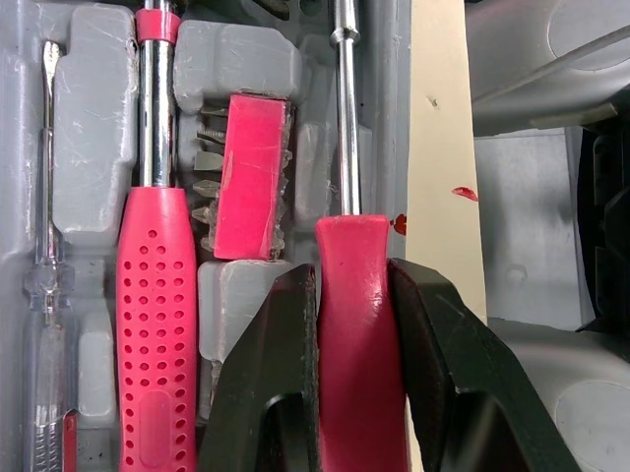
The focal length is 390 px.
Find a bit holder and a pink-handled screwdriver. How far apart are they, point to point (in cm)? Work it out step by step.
Bit holder: at (245, 178), depth ≈ 10.3 cm
Pink-handled screwdriver: at (157, 296), depth ≈ 10.1 cm
Gap in the image plane ≈ 3.9 cm
Depth gap = 10.3 − 10.1 = 0.2 cm
Total distance = √(gap in the image plane² + depth gap²) = √(3.9² + 0.2²) = 3.9 cm
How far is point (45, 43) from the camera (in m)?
0.099
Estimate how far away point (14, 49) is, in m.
0.098
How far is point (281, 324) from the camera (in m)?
0.070
